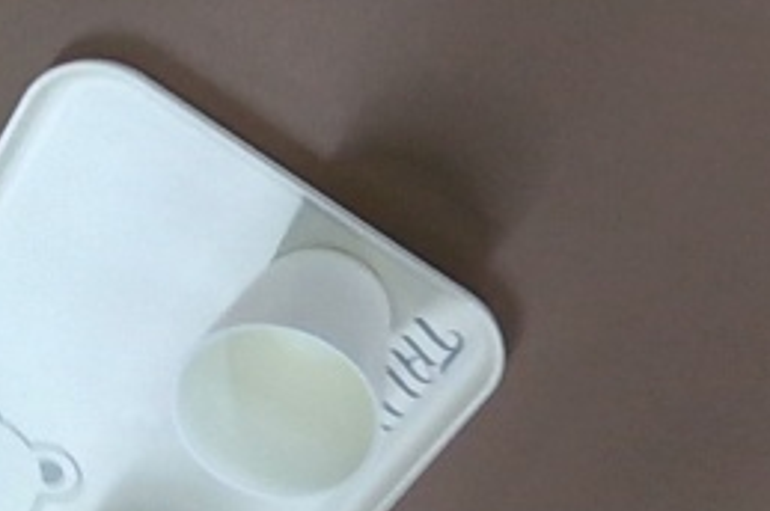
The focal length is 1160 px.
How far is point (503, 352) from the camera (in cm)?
48.6
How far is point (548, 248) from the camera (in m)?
0.473
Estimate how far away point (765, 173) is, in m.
0.454
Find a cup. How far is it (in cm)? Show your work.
Position in the image: (283, 384)
Endpoints: (266, 494), (299, 250)
Size in the image = sqrt((299 - 266)^2 + (494 - 250)^2) = 246 px
Physical size ≈ 9.6 cm
Depth = focal length * physical size / size in the image = 1160 * 9.6 / 246 = 45.3 cm
